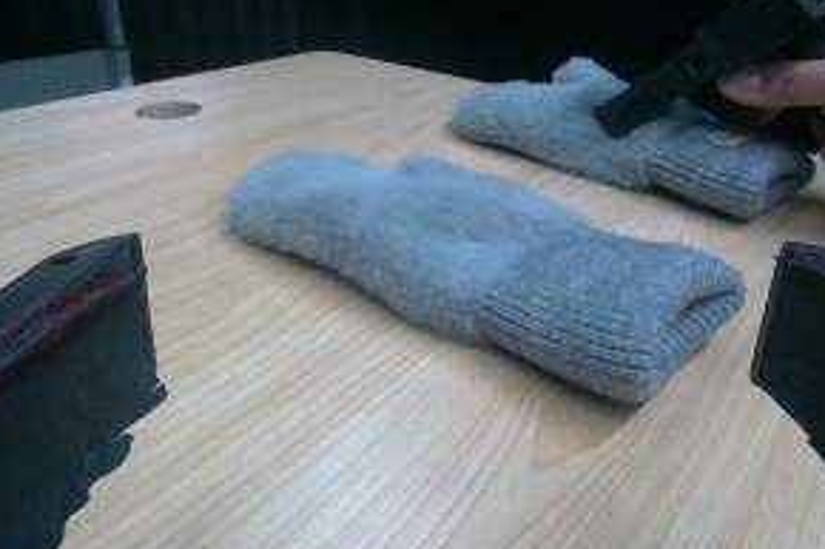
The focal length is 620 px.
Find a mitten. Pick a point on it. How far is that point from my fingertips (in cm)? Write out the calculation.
Where the fingertips would meet: pixel (448, 280), depth ≈ 11.4 cm
Mitten: pixel (490, 265), depth ≈ 22.9 cm
Forward = object depth − fingertip depth = 22.9 − 11.4 = 11.5 cm
Right of the fingertips ≈ 2.6 cm
Down from the fingertips ≈ 0.2 cm
Straight-line distance = √(forward² + right² + down²) = √(11.5² + 2.6² + 0.2²) = 11.8 cm
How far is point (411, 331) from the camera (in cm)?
23.4
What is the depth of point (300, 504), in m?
0.164
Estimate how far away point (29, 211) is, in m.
0.315
